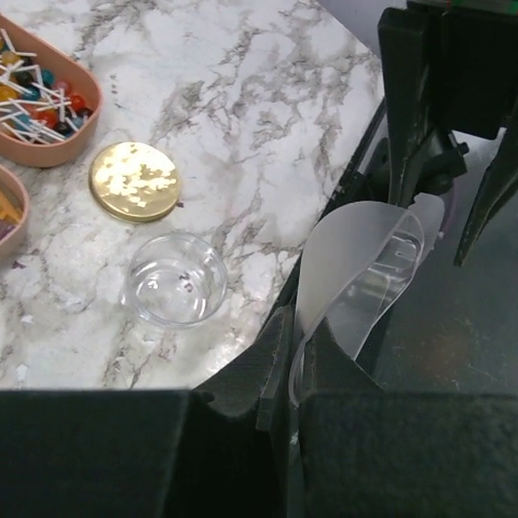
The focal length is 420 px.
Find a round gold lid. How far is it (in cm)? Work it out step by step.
Location: (134, 178)
Opposite edges: (90, 182), (179, 182)
Span in the image = 179 - 90 = 89 px
Actual span ~ 8.2 cm
Depth = focal length * actual span / span in the image = 420 * 8.2 / 89 = 38.7 cm
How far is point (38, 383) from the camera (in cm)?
32.8
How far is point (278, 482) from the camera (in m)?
0.087
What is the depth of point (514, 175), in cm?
20.5
